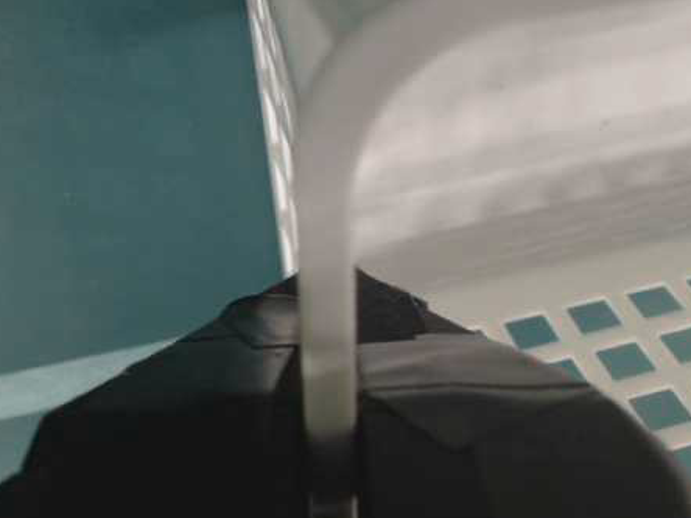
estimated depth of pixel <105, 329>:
237 millimeters
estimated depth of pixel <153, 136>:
217 millimeters
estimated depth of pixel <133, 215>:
225 millimeters
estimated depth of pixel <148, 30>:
206 millimeters
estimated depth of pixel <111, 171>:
218 millimeters
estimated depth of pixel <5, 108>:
206 millimeters
